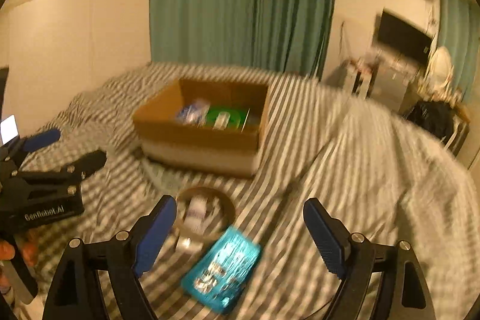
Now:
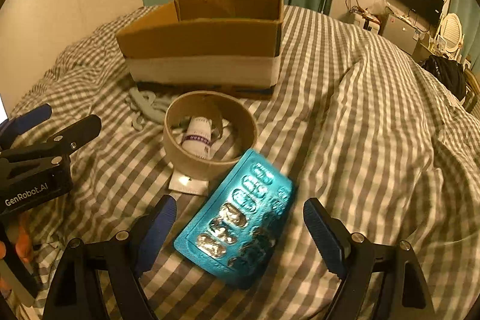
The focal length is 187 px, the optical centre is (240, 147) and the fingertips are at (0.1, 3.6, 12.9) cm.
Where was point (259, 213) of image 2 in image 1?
[234, 268]
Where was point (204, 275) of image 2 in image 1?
[197, 303]
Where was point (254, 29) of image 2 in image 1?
[239, 136]
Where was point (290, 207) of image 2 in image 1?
[255, 265]
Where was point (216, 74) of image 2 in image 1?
[211, 161]
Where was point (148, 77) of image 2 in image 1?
[157, 154]
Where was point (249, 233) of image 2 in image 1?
[227, 280]
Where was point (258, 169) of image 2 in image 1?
[236, 240]
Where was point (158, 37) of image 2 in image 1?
[166, 131]
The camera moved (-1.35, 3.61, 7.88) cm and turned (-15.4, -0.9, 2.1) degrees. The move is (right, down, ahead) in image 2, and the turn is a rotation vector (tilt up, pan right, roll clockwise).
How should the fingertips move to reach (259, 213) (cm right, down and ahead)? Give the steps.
Match in image 1: (234, 268)
Lens distortion: too large to triangulate
Estimated depth ~ 12.9 cm
Right of the camera ~ 1.4 cm
Down from the camera ~ 4.8 cm
From the fingertips = (right, down, depth) - fingertips = (1.4, 4.8, 12.9) - (0.1, 3.6, 12.9) = (1.3, 1.2, 0.0) cm
Would closing now pinch that exact spot? maybe
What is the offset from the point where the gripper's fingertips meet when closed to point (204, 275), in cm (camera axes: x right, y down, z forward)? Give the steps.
Match in image 1: (197, 303)
Lens distortion: too large to triangulate
Estimated depth ~ 11.2 cm
Right of the camera ~ -2.6 cm
Down from the camera ~ 9.4 cm
From the fingertips = (right, down, depth) - fingertips = (-2.6, 9.4, 11.2) - (0.1, 3.6, 12.9) = (-2.7, 5.8, -1.7) cm
Would closing now pinch that exact spot? no
